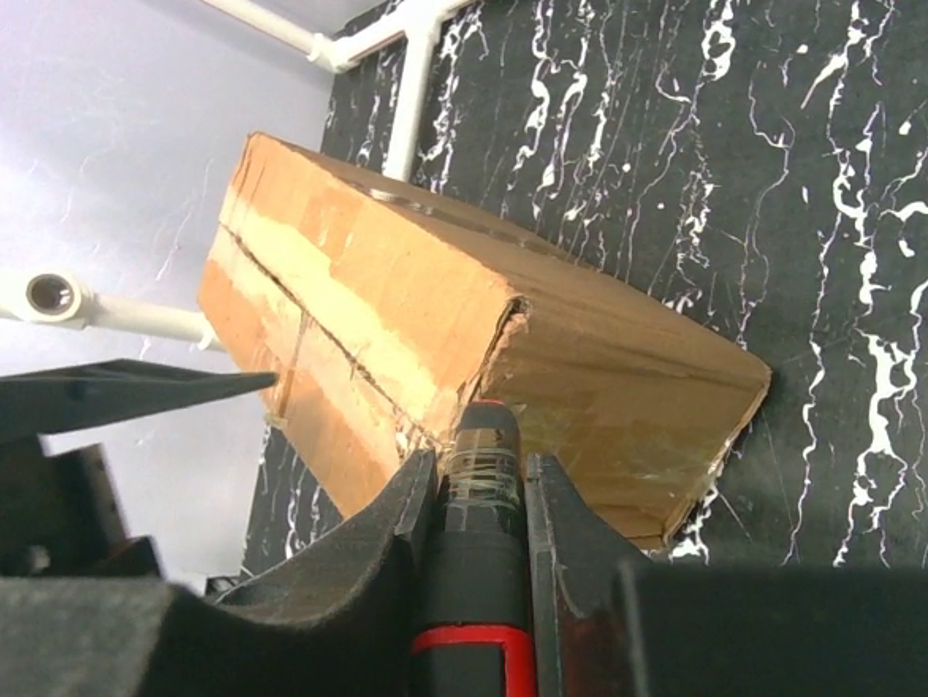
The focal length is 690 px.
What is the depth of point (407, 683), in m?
0.10
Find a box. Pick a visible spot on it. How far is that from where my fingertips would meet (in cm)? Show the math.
Where the fingertips would meet: at (484, 468), depth ≈ 14.9 cm
Box: at (409, 308), depth ≈ 29.2 cm
Ahead = object depth - fingertip depth = 29.2 - 14.9 = 14.3 cm
Right of the fingertips ≈ -3.9 cm
Down from the fingertips ≈ -5.1 cm
Distance = √(ahead² + right² + down²) = √(14.3² + (-3.9)² + (-5.1)²) = 15.7 cm
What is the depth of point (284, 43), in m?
0.87
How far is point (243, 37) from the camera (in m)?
0.83
